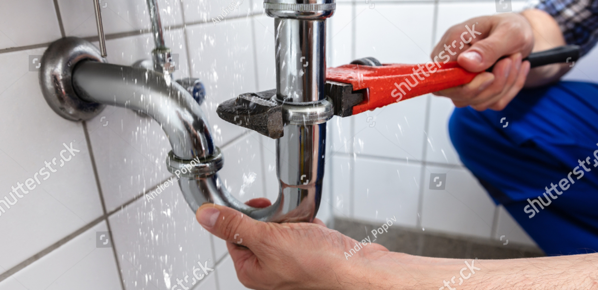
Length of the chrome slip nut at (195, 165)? 4.2 cm
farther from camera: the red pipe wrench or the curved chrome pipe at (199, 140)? the red pipe wrench
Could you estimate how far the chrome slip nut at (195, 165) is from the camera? 32.2 cm
